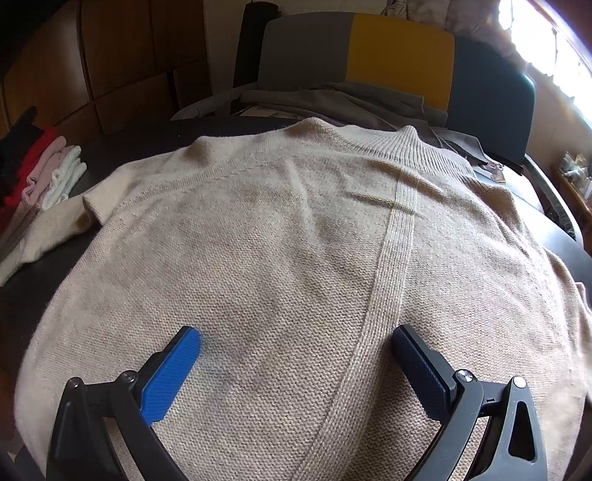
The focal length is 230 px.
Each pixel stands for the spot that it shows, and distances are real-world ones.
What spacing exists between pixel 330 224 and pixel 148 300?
143 mm

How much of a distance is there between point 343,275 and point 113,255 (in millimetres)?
193

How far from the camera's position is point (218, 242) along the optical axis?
16.2 centimetres

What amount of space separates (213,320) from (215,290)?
0.02 m

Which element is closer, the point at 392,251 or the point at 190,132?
the point at 392,251

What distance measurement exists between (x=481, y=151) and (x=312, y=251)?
731 millimetres

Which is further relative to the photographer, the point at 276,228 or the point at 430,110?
the point at 430,110

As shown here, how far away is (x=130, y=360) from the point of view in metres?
0.10

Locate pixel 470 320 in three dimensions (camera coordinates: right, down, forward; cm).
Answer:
(11.9, 5.2, 11.5)

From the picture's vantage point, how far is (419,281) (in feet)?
0.45

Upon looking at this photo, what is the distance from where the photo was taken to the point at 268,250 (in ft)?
0.51

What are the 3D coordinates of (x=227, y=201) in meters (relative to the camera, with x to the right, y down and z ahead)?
(-0.060, -0.034, 0.193)

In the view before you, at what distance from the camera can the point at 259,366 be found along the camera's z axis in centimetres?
10.5

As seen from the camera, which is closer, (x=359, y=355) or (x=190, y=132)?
(x=359, y=355)

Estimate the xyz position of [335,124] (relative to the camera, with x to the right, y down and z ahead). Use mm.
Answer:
(115, -339, 600)

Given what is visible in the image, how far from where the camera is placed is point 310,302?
0.428ft

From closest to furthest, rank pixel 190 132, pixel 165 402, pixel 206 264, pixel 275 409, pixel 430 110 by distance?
pixel 165 402 → pixel 275 409 → pixel 206 264 → pixel 190 132 → pixel 430 110

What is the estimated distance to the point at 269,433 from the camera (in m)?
0.08

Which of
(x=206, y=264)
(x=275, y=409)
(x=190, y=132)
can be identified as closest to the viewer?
(x=275, y=409)

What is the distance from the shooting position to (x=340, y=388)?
9.6 centimetres

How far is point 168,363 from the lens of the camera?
74 mm

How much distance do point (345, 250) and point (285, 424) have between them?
11.4cm

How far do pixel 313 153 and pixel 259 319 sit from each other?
0.20 meters
